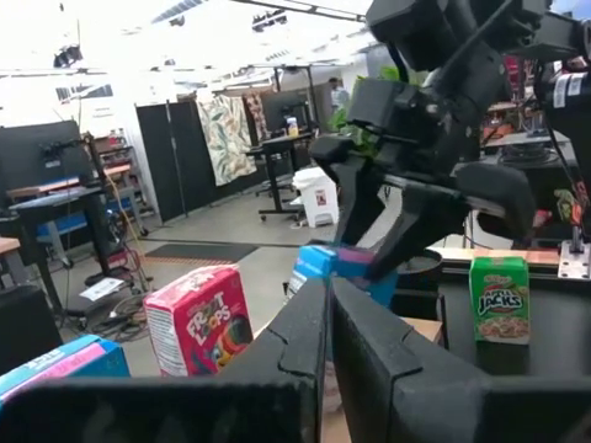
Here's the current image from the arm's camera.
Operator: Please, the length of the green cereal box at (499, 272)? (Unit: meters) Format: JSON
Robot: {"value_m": 0.129}
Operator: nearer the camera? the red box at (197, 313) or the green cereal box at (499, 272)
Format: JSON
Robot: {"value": "red box"}
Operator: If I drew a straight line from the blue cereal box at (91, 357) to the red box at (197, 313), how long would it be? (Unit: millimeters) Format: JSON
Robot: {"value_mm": 84}
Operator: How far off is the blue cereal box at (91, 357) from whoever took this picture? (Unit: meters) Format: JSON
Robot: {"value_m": 0.235}
